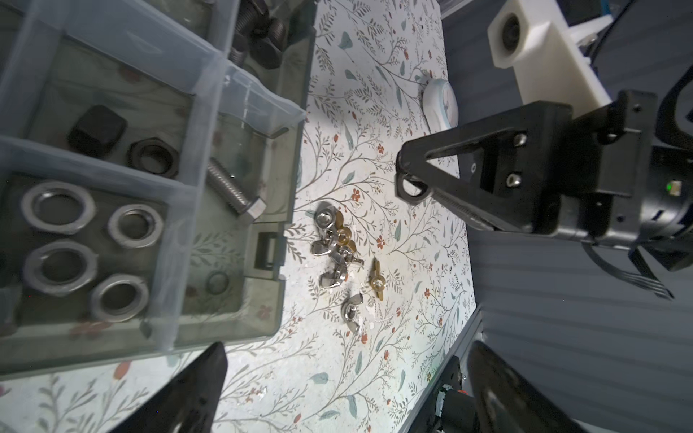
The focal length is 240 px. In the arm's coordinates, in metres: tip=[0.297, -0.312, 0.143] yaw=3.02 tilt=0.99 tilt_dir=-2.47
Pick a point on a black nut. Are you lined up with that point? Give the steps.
Black nut: pixel (97, 131)
Going straight down, the gripper lands at: (217, 313)
Gap right in the image ≈ -0.074 m
Gap up in the image ≈ 0.095 m
Image right, in the arm's axes = (cos(yaw), sin(yaw)) = (cos(3.02), sin(3.02)) = (-0.993, 0.121)
Image up, in the arm's axes = (-sin(yaw), cos(yaw)) = (-0.121, -0.993)
Move = gap right × image right + gap up × image up = -0.074 × (-0.993, 0.121) + 0.095 × (-0.121, -0.993) = (0.062, -0.103) m
New position = tip + move = (0.297, -0.312) + (0.062, -0.103) = (0.359, -0.415) m
Distance to move = √(0.062² + (-0.103)²) = 0.120 m
Lined up (within 0.02 m)? 0.120 ≥ 0.02, so no
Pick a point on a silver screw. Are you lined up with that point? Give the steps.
Silver screw: pixel (513, 181)
Going straight down, the gripper lands at: (217, 313)
Gap right in the image ≈ 0.083 m
Gap up in the image ≈ 0.074 m
Image right, in the arm's axes = (cos(yaw), sin(yaw)) = (cos(3.02), sin(3.02)) = (-0.993, 0.121)
Image up, in the arm's axes = (-sin(yaw), cos(yaw)) = (-0.121, -0.993)
Move = gap right × image right + gap up × image up = 0.083 × (-0.993, 0.121) + 0.074 × (-0.121, -0.993) = (-0.091, -0.063) m
New position = tip + move = (0.297, -0.312) + (-0.091, -0.063) = (0.206, -0.375) m
Distance to move = √((-0.091)² + (-0.063)²) = 0.111 m
Lined up (within 0.02 m)? 0.111 ≥ 0.02, so no
